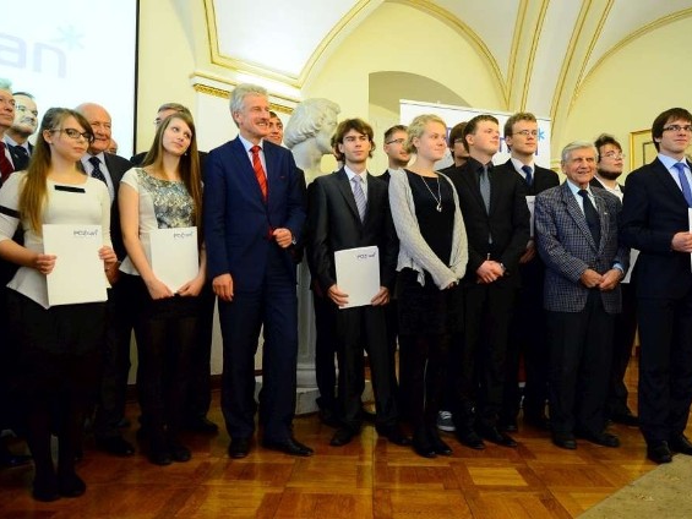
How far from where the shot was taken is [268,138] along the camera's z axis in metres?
3.37

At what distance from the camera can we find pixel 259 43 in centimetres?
455

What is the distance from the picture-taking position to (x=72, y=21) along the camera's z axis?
3.68 meters

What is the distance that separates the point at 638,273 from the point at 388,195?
45.2 inches

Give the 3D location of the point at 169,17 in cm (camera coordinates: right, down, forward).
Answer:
(-124, -171, 423)

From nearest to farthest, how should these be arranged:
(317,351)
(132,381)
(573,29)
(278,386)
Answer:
(278,386)
(317,351)
(132,381)
(573,29)

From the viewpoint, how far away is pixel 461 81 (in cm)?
646

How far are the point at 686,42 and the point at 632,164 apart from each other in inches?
52.4

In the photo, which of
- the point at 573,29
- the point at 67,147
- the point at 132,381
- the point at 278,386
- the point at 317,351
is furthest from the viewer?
the point at 573,29

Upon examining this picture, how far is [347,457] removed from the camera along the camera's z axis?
249cm

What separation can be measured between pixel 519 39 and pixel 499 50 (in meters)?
0.26

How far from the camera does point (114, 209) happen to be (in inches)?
99.6

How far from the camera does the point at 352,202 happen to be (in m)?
2.70

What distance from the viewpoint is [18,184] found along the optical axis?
203cm

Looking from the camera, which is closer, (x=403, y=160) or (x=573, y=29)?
(x=403, y=160)

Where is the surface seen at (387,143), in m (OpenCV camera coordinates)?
(0.25, -0.68, 3.52)

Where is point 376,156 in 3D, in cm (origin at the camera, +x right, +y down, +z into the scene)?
(36, -120, 695)

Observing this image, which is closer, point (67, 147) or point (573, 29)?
point (67, 147)

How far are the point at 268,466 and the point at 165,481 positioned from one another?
390 mm

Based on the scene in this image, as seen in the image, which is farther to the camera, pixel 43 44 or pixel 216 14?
pixel 216 14

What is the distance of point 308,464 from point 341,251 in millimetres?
893

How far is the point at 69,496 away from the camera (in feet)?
6.64

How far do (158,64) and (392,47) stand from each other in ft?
8.72
